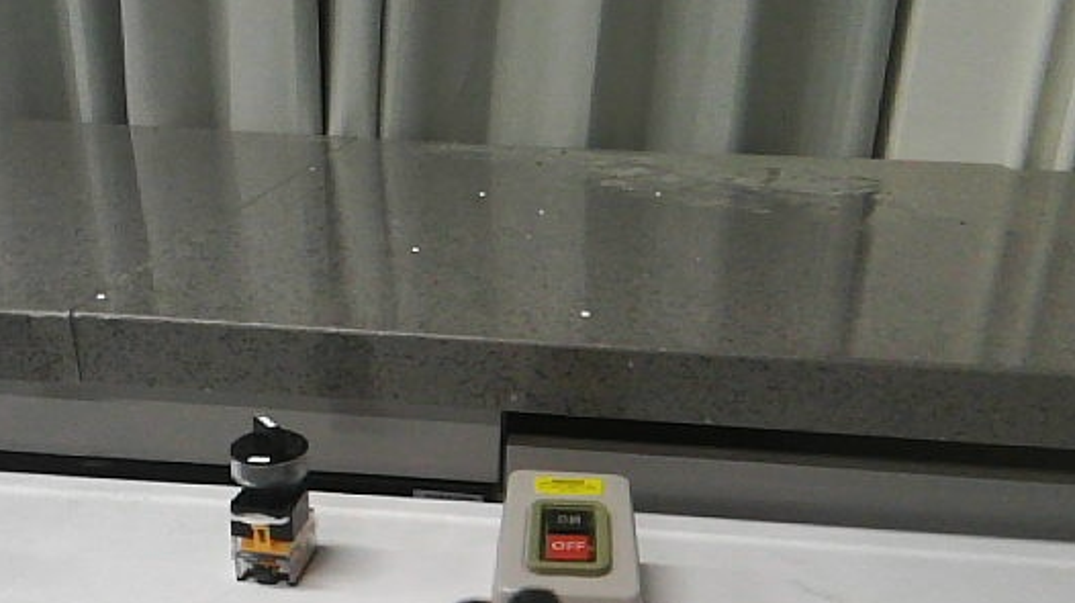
depth from camera for the red button at pixel x=571, y=548
I need it in cm. Roughly is fine. Answer in a sentence.
Answer: In this image, the depth of the red button at pixel x=571, y=548 is roughly 40 cm.
Straight-line distance, the black-knobbed switch at pixel x=270, y=503 to the red button at pixel x=571, y=548? I need it in cm. Roughly is fine. Answer in a sentence.
Answer: The direct distance between the black-knobbed switch at pixel x=270, y=503 and the red button at pixel x=571, y=548 works out to 14 cm.
what length is the black-knobbed switch at pixel x=270, y=503
I need it in cm. Roughly is fine. Answer in a sentence.
Answer: The object referred to as the black-knobbed switch at pixel x=270, y=503 is roughly 8 cm long.
What's the minimum gripper opening that fits around the black-knobbed switch at pixel x=270, y=503? I need it in cm. Roughly is fine. Answer in a sentence.
Answer: A grasp on the black-knobbed switch at pixel x=270, y=503 requires a jaw opening of about 3 cm.
Camera-to-black-knobbed switch at pixel x=270, y=503 range? I need it in cm. Roughly is fine. Answer in a sentence.
Answer: The camera is separated from the black-knobbed switch at pixel x=270, y=503 by 45 cm.
